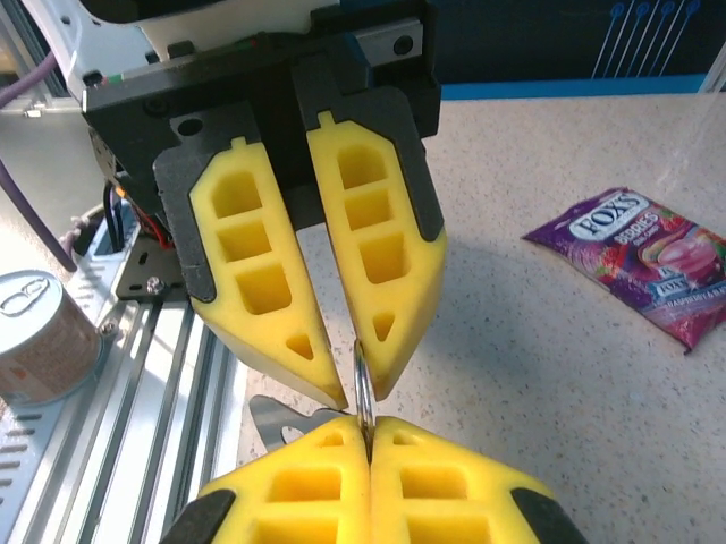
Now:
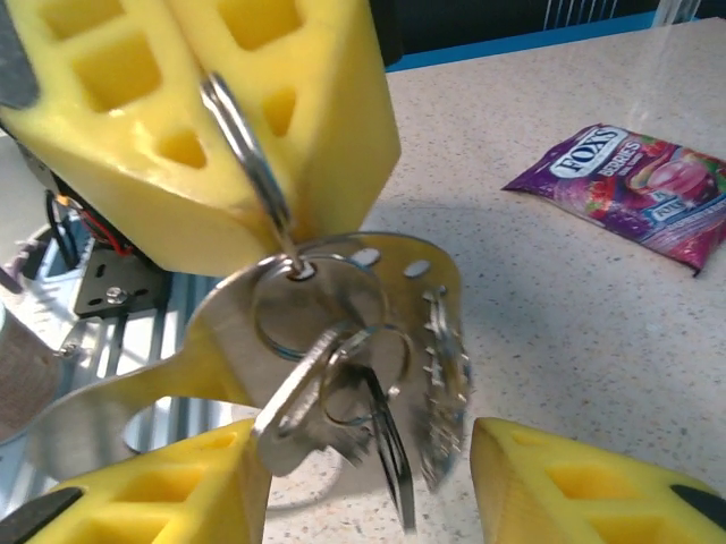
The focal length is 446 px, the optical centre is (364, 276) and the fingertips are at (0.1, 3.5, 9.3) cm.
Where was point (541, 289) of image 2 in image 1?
[540, 342]
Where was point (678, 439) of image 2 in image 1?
[638, 504]
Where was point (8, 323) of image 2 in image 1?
[63, 301]
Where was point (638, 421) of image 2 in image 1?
[604, 481]
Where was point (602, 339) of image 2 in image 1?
[587, 399]
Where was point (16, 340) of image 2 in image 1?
[68, 317]
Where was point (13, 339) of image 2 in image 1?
[65, 316]
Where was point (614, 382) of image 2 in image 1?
[589, 441]
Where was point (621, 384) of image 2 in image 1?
[595, 445]
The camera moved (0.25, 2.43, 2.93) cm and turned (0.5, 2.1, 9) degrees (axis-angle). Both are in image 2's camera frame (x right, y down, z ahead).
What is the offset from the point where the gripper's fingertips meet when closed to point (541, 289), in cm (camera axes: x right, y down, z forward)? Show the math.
Match in image 1: (540, 342)
Lens distortion: small
Corrected for the turn = (540, 342) rotated by (-0.5, -2.1, -9) degrees = (530, 318)
Disparity in y = 318 - 289 = 29 px
Pixels from centre = 318 - 276 = 42 px
Depth = (focal length × move down - pixels from centre × move ahead) / disparity = (446 × 2.43 - 42 × 2.93) / 29 = (1083.78 - 123.06) / 29 = 960.72 / 29 = 33.1 cm
Right of the camera = (x - centre x) × depth / focal length = (541 - 364) × 33.1 / 446 = 13.1 cm
Down from the camera = (y - centre y) × depth / focal length = (289 - 276) × 33.1 / 446 = 1.0 cm
Offset = (right, down, depth) - fingertips = (13.1, 1.0, 33.1) - (0.1, 3.5, 9.3) = (13.0, -2.5, 23.8) cm
Between the fingers? no
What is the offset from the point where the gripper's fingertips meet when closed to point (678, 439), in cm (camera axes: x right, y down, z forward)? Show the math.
Match in image 1: (638, 504)
Lens distortion: small
Corrected for the turn = (638, 504) rotated by (-0.5, -2.1, -9) degrees = (649, 460)
Disparity in x = 649 - 678 = -29 px
Pixels from centre = 649 - 364 = 285 px
Depth = (focal length × move right - pixels from centre × move ahead) / disparity = (446 × 0.25 - 285 × 2.93) / (-29) = (111.5 - 835.05) / (-29) = -723.55 / (-29) = 24.9 cm
Right of the camera ≈ 17.8 cm
Down from the camera ≈ 9.2 cm
Offset = (right, down, depth) - fingertips = (17.8, 9.2, 24.9) - (0.1, 3.5, 9.3) = (17.7, 5.7, 15.6) cm
Between the fingers? no
